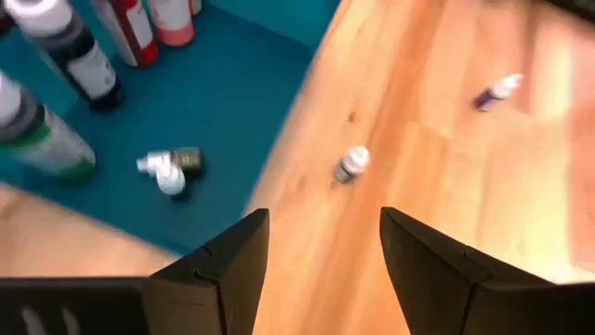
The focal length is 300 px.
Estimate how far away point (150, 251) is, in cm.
22.1
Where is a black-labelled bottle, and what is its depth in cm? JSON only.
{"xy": [48, 20], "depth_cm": 17.4}
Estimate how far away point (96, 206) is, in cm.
22.7
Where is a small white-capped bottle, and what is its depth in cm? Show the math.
Location: (351, 166)
Edges: (343, 157), (361, 172)
Span in pixels = sqrt((361 - 343)^2 + (172 - 157)^2) = 23 px
True span: about 1.9 cm
Depth = focal length * true span / span in pixels = 300 * 1.9 / 23 = 24.8 cm
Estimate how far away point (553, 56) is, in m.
0.393
